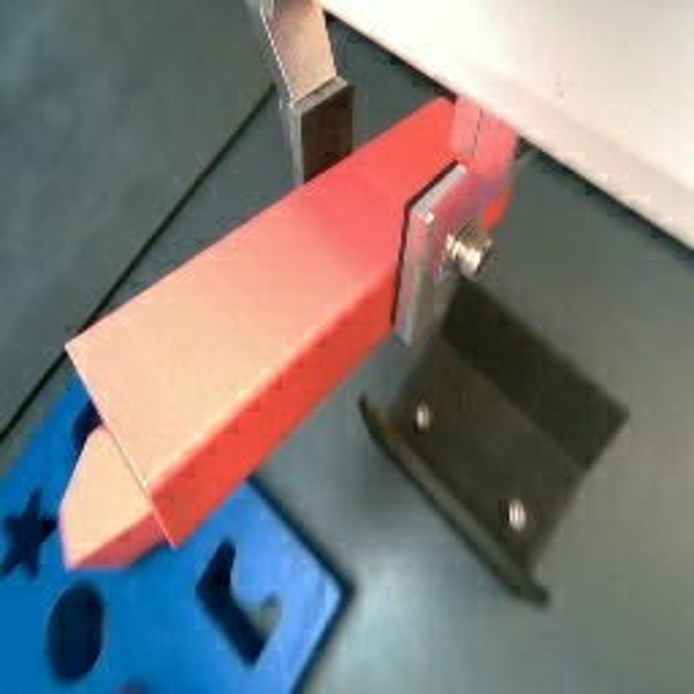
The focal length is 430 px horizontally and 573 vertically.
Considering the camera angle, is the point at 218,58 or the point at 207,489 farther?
the point at 218,58

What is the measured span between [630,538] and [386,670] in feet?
0.545

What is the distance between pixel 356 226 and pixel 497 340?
18.4 centimetres

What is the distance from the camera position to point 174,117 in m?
0.384

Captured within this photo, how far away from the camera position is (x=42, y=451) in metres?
0.303

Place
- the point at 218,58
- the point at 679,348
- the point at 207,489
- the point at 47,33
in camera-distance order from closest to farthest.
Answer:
the point at 207,489, the point at 679,348, the point at 47,33, the point at 218,58

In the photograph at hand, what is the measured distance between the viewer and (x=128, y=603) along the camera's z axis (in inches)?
10.31

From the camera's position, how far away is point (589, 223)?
0.324 metres

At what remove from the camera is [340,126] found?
0.482 feet

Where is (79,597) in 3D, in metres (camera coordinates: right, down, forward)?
(-0.175, 0.126, 0.284)

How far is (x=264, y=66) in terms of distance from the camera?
41.0 cm

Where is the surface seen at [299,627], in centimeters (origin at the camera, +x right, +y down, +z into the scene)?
(-2.2, 11.8, 24.0)

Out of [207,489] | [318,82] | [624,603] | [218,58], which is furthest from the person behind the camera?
[218,58]

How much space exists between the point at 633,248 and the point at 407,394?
0.187 m

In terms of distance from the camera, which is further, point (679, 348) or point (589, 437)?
point (679, 348)

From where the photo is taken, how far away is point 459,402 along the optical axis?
300 mm

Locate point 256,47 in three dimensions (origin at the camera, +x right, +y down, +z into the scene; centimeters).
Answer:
(-7.9, -21.8, 40.4)

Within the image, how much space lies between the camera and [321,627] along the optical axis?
0.237 metres

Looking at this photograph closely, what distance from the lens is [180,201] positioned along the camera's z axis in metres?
0.401

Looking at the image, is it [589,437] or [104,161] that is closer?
[589,437]

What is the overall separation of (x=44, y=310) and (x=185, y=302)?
0.335 metres

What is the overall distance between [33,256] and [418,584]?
0.367 meters

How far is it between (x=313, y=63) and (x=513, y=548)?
0.794 ft
